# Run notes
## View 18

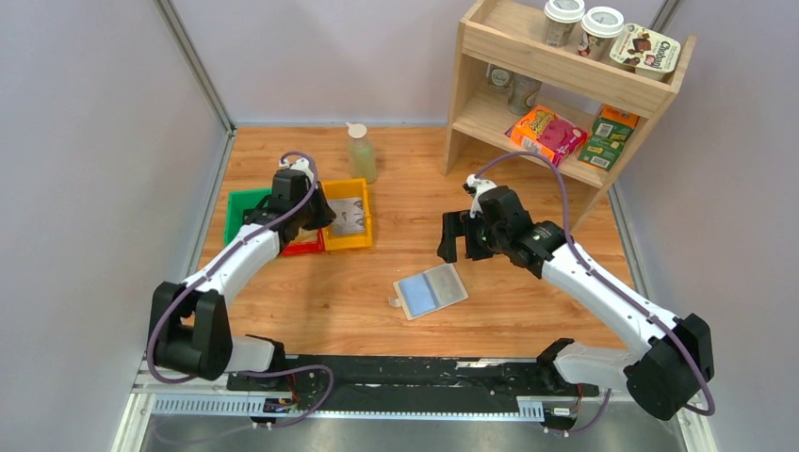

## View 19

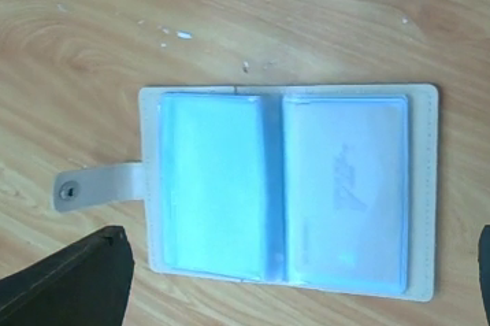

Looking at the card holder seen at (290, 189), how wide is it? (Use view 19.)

10.1 centimeters

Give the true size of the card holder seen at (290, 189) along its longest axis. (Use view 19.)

19.1 centimeters

